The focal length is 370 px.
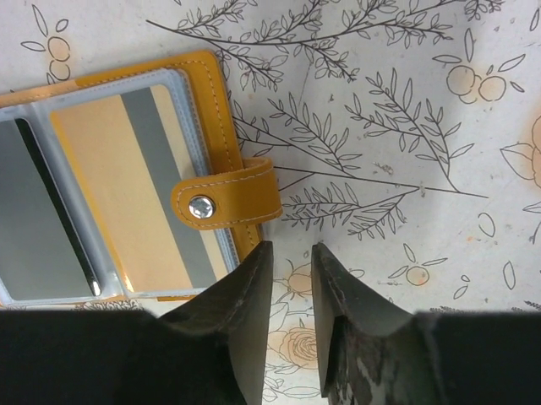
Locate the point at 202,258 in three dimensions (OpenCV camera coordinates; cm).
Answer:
(-2.9, 2.4, 15.7)

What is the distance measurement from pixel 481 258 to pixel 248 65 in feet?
0.379

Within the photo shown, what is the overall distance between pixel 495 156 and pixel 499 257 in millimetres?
41

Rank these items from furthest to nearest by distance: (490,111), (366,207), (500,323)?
(366,207)
(490,111)
(500,323)

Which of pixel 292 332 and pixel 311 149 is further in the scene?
pixel 292 332

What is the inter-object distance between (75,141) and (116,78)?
32mm

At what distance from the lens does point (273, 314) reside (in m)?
0.172

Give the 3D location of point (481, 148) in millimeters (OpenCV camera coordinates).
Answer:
(74, -19, 123)

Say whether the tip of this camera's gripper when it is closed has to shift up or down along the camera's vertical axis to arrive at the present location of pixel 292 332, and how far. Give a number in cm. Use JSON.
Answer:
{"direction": "down", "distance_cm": 4.2}

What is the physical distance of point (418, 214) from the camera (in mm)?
137

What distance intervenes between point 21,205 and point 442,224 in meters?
0.178

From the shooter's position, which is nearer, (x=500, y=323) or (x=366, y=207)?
(x=500, y=323)

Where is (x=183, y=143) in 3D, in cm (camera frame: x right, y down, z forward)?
(-3.2, -2.2, 13.8)

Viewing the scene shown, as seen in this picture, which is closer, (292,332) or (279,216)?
(279,216)

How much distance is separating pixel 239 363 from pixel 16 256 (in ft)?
0.508

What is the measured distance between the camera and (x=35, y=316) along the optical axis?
1.38 inches

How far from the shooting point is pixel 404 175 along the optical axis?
13.3 cm

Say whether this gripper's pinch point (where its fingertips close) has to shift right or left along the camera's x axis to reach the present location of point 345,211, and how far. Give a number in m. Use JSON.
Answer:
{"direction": "right", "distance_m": 0.021}

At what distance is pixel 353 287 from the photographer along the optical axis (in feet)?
0.313

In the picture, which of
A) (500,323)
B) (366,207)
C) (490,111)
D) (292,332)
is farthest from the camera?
(292,332)

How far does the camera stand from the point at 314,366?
178 mm

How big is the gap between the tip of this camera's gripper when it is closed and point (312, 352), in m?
0.060

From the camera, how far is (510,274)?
0.137 meters

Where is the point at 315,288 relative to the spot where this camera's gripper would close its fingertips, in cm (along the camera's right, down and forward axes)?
(0.9, 1.3, -0.8)

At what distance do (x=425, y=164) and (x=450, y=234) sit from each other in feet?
0.099

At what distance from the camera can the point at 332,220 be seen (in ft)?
0.481

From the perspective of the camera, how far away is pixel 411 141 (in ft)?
0.419
